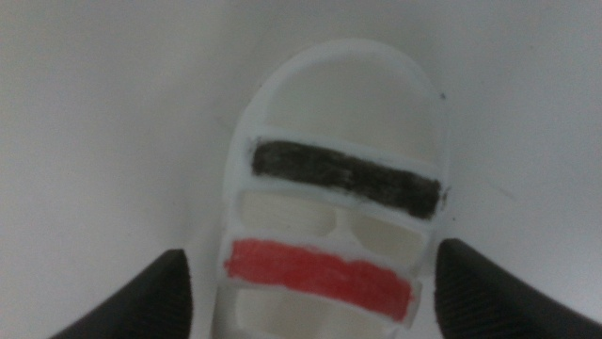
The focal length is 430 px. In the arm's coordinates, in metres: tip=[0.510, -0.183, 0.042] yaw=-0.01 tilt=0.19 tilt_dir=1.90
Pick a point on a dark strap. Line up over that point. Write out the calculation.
Dark strap: pixel (347, 176)
Spot straight below the gripper: (314, 280)
Error right in the image ≈ 0.009 m
Error up in the image ≈ 0.034 m
Image right, in the arm's axes = (cos(yaw), sin(yaw)) = (cos(-0.01), sin(-0.01)) = (1.000, -0.010)
Image up, in the arm's axes = (-sin(yaw), cos(yaw)) = (0.010, 1.000)
Move = error right × image right + error up × image up = 0.009 × (1.000, -0.010) + 0.034 × (0.010, 1.000) = (0.009, 0.034) m
New position = tip + move = (0.510, -0.183) + (0.009, 0.034) = (0.519, -0.149) m
Distance to move = √(0.009² + 0.034²) = 0.035 m
Already lined up (within 0.02 m)? 0.035 ≥ 0.02, so no
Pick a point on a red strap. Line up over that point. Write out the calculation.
Red strap: pixel (320, 276)
Spot straight below the gripper: (314, 280)
Error right in the image ≈ 0.003 m
Error up in the image ≈ 0.015 m
Image right, in the arm's axes = (cos(yaw), sin(yaw)) = (cos(-0.01), sin(-0.01)) = (1.000, -0.010)
Image up, in the arm's axes = (-sin(yaw), cos(yaw)) = (0.010, 1.000)
Move = error right × image right + error up × image up = 0.003 × (1.000, -0.010) + 0.015 × (0.010, 1.000) = (0.003, 0.015) m
New position = tip + move = (0.510, -0.183) + (0.003, 0.015) = (0.513, -0.168) m
Distance to move = √(0.003² + 0.015²) = 0.015 m
Already lined up (within 0.02 m)? 0.015 < 0.02, so yes
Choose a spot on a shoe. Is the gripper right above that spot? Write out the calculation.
Shoe: pixel (339, 199)
Spot straight below the gripper: (314, 280)
Error right in the image ≈ 0.007 m
Error up in the image ≈ 0.029 m
Image right, in the arm's axes = (cos(yaw), sin(yaw)) = (cos(-0.01), sin(-0.01)) = (1.000, -0.010)
Image up, in the arm's axes = (-sin(yaw), cos(yaw)) = (0.010, 1.000)
Move = error right × image right + error up × image up = 0.007 × (1.000, -0.010) + 0.029 × (0.010, 1.000) = (0.007, 0.029) m
New position = tip + move = (0.510, -0.183) + (0.007, 0.029) = (0.517, -0.154) m
Distance to move = √(0.007² + 0.029²) = 0.030 m
Lined up (within 0.02 m)? 0.030 ≥ 0.02, so no
